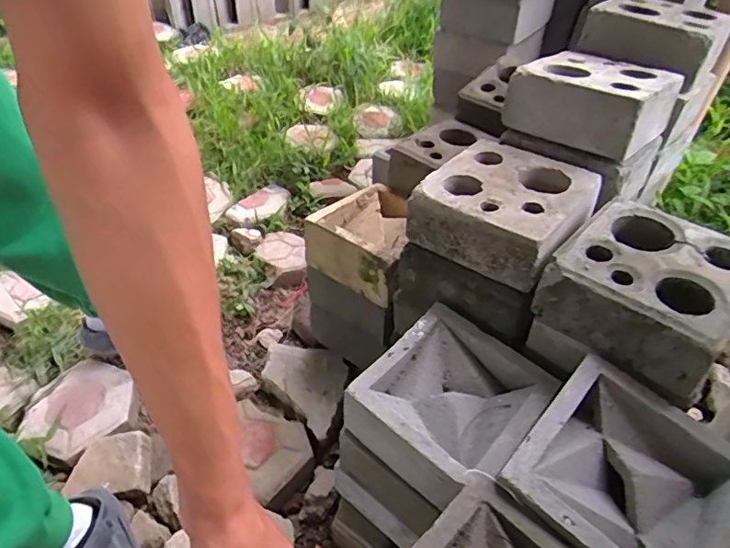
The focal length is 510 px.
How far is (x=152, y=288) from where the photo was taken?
0.285m

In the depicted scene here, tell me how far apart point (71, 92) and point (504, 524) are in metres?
0.493

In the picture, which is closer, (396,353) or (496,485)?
(496,485)

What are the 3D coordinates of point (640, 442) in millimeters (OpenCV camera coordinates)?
(311, 190, 578)

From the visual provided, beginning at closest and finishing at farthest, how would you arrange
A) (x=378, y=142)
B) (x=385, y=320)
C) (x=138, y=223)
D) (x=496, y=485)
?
(x=138, y=223) → (x=496, y=485) → (x=385, y=320) → (x=378, y=142)

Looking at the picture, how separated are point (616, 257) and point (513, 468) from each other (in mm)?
294

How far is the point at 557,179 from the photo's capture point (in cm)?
72.2

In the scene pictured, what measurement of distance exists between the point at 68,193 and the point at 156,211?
44 millimetres

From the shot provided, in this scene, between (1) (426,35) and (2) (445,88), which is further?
(1) (426,35)

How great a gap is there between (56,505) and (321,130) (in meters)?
1.277

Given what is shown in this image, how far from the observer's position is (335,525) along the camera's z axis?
816 millimetres

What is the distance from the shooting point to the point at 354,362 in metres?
1.047

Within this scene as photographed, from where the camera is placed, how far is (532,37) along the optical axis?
4.031 ft

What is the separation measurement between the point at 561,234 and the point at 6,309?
3.830ft

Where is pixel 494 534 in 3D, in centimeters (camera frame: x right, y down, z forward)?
(12.4, 25.0, 49.1)

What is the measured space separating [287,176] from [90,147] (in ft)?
4.200

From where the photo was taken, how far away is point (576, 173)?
0.725 meters

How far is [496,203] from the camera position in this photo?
674 millimetres

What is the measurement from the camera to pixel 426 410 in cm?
66.1

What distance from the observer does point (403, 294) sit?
81.5 centimetres

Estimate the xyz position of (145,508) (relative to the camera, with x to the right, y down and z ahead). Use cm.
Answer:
(-37.3, 40.0, 87.3)

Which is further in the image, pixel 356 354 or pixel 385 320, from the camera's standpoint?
pixel 356 354

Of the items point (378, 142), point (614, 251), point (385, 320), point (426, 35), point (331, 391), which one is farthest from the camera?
point (426, 35)
